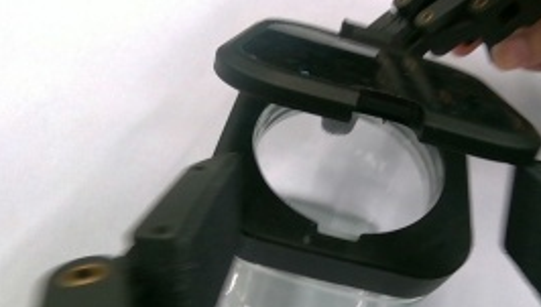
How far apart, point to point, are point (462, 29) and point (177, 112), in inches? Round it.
6 inches

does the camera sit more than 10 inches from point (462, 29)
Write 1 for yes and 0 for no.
0

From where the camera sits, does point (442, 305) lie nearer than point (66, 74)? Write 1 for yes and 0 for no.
1

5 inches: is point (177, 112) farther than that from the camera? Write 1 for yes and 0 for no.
1

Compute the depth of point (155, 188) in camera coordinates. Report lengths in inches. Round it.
8 inches

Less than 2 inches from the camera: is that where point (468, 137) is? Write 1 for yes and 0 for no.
0

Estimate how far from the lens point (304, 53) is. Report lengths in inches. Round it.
5 inches

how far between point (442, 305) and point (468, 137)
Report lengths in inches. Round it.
5 inches

